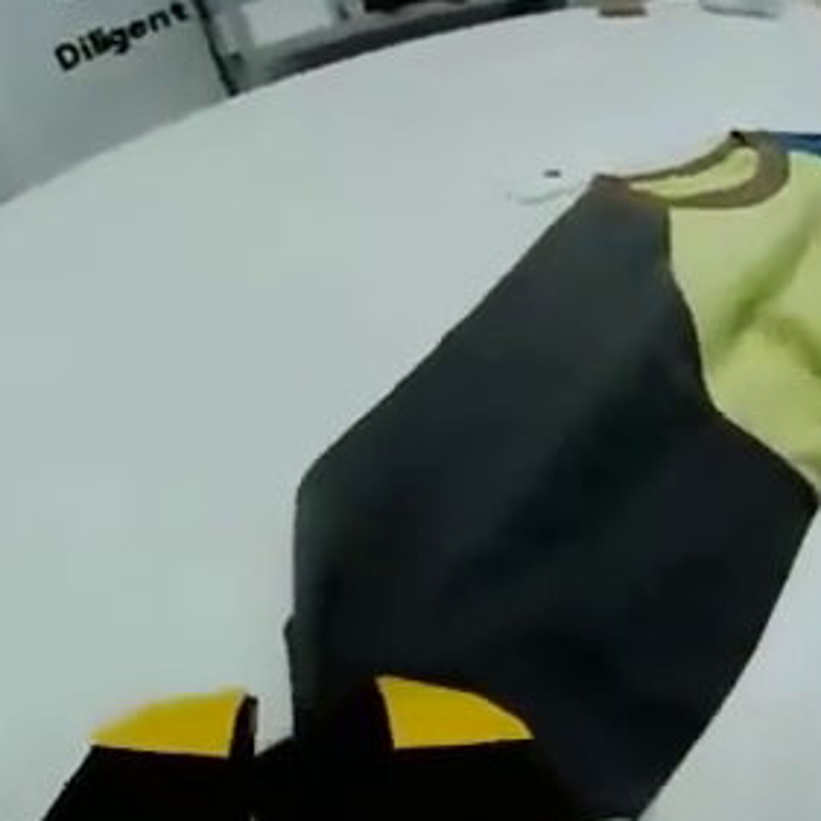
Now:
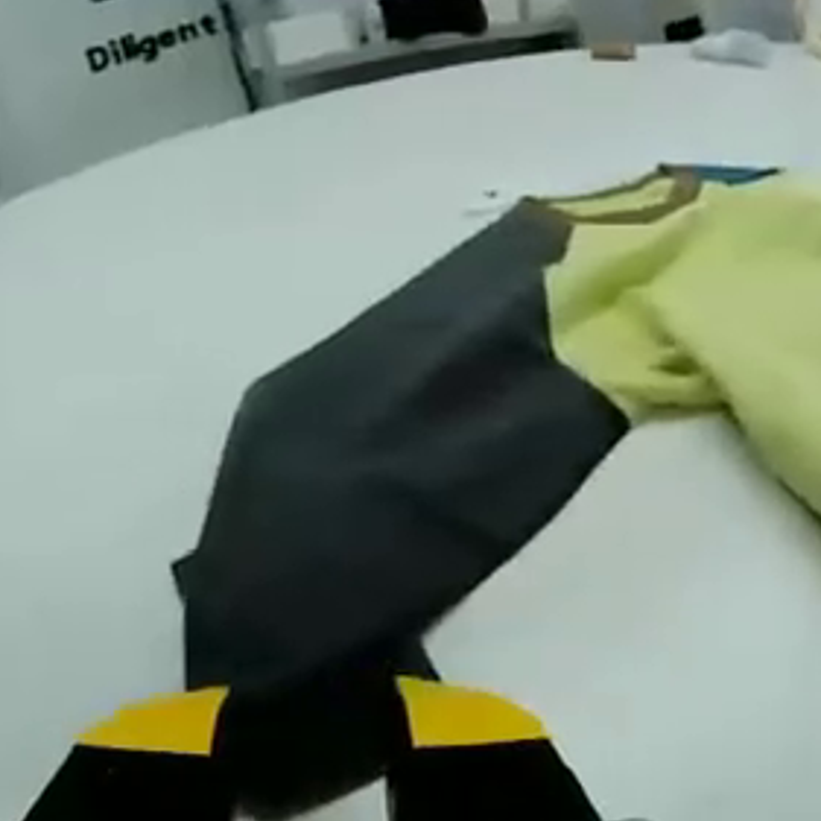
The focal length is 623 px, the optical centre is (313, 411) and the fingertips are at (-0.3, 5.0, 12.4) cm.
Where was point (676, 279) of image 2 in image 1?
[814, 287]
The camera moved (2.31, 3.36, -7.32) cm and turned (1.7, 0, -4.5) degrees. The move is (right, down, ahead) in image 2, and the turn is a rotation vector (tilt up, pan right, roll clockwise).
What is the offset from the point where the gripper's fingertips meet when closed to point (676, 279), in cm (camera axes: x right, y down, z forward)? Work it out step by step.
Match in image 1: (814, 287)
Lens distortion: too large to triangulate
Estimated depth: about 24.8 cm
Right of the camera: about 16.8 cm
Down from the camera: about -6.1 cm
Offset = (right, down, depth) - fingertips = (16.8, -6.1, 24.8) - (-0.3, 5.0, 12.4) = (17.1, -11.1, 12.4) cm
Between the fingers? no
